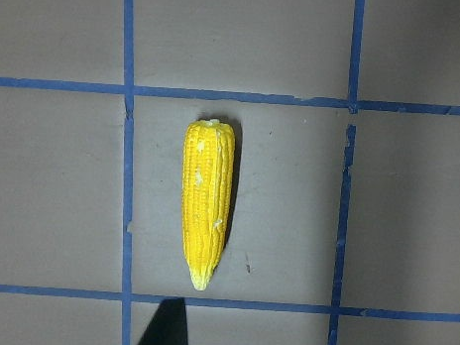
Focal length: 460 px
Prompt: Please estimate the real-world length of the corn, taking its longest visible dimension.
1: 0.32 meters
2: 0.18 meters
Response: 2

Prompt: How wide is the corn from the gripper's point of view?
1: 0.08 meters
2: 0.05 meters
3: 0.15 meters
Response: 2

Prompt: The corn is how far from the camera?
1: 0.23 meters
2: 0.44 meters
3: 0.84 meters
Response: 2

